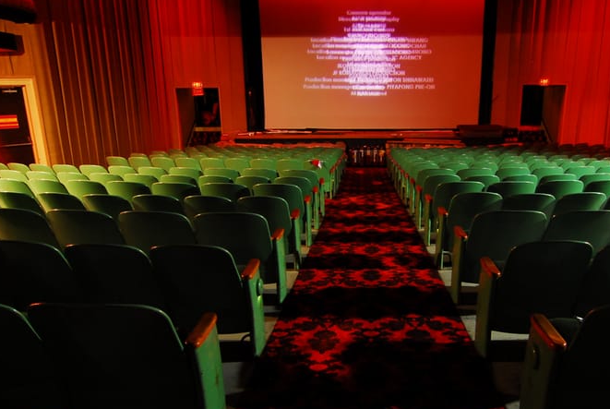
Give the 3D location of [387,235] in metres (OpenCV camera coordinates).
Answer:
(0.95, 0.36, 5.27)

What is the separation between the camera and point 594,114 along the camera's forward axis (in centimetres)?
1268

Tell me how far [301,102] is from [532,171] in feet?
29.7

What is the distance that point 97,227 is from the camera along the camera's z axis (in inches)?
131

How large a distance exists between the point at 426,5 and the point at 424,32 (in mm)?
702

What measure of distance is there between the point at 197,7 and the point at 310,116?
4.97 m

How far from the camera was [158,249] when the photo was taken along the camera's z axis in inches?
94.1

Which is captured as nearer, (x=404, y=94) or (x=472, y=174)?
(x=472, y=174)

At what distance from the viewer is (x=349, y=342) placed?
284 cm

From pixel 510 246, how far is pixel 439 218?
103cm

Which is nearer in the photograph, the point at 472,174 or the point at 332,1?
the point at 472,174

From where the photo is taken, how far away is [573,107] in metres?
13.4

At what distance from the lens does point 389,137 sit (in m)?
13.1

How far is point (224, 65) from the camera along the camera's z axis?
50.9 ft

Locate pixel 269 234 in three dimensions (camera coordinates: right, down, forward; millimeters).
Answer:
(-228, 203, 3134)

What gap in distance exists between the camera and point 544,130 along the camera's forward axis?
1494 centimetres

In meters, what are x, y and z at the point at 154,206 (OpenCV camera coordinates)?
(-1.13, 0.02, 3.74)

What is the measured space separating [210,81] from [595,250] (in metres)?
14.1

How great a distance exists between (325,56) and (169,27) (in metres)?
5.09

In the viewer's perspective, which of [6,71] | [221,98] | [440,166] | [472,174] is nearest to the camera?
[472,174]

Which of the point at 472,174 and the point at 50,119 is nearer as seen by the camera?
the point at 472,174

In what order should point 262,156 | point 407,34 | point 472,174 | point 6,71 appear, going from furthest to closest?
point 407,34, point 6,71, point 262,156, point 472,174

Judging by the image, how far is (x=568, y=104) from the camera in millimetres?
13533
